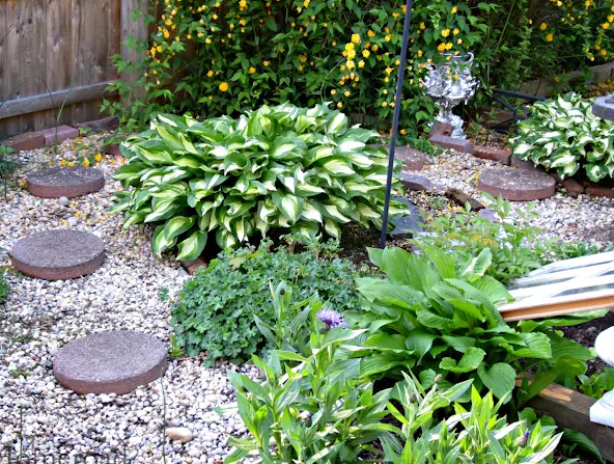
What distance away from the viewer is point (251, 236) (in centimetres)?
407

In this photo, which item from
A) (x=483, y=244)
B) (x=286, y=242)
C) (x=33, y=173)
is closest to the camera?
(x=483, y=244)

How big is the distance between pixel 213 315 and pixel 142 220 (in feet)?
3.59

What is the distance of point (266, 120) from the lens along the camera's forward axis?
410 cm

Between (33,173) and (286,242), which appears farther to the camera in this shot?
(33,173)

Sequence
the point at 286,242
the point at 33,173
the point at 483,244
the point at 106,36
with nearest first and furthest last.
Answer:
the point at 483,244
the point at 286,242
the point at 33,173
the point at 106,36

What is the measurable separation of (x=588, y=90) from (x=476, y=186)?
307 cm

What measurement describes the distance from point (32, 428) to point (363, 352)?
1.21m

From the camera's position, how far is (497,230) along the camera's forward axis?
11.2ft

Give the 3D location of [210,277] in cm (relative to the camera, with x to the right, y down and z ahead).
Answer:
(-43, 20, 342)

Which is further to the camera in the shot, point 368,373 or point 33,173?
point 33,173

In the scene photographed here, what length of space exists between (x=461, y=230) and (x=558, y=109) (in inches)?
106

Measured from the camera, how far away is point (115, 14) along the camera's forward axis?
586cm

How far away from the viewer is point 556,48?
7.35m

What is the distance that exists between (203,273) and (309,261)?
49 centimetres

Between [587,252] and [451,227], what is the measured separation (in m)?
0.68

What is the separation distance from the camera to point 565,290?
2.67 metres

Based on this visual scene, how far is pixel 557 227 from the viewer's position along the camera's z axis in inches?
187

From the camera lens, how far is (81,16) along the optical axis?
18.6 feet

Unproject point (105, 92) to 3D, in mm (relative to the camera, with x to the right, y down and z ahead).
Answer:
(-1550, -1068, 5972)

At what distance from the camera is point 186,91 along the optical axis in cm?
625

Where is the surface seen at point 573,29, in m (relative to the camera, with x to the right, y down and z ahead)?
(2.52, -1.91, 7.39)

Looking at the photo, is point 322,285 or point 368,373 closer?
point 368,373
